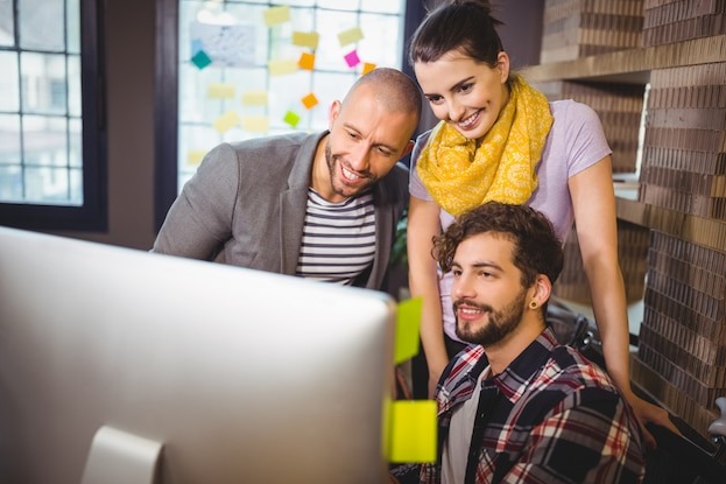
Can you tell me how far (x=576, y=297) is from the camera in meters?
2.44

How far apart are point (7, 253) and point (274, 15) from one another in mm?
2971

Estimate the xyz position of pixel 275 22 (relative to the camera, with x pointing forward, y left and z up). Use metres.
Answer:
(3.51, 0.45, 1.13)

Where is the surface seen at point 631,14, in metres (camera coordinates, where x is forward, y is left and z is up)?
(2.30, -0.90, 0.77)

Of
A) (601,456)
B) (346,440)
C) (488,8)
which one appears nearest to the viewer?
(346,440)

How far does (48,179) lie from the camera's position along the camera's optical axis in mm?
3645

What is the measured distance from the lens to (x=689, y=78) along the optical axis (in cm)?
156

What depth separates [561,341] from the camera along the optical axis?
1931 mm

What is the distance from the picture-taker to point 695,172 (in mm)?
1549

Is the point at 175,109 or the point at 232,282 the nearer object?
the point at 232,282

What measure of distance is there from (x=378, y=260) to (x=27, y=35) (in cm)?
276

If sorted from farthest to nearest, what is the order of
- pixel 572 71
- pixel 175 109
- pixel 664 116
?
pixel 175 109 → pixel 572 71 → pixel 664 116

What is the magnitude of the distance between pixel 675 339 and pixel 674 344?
13 mm

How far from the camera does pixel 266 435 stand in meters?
0.66

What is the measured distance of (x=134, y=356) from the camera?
688mm

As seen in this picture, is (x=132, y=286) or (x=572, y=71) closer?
(x=132, y=286)

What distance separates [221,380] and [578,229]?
0.93m

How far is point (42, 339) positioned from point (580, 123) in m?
1.09

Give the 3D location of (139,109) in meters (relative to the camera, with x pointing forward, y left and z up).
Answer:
(3.46, 1.14, 0.67)

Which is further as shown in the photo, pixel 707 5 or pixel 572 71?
pixel 572 71

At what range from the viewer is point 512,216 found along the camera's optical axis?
1.31 meters

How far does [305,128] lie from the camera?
370 centimetres

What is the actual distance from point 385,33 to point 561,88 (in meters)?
1.54
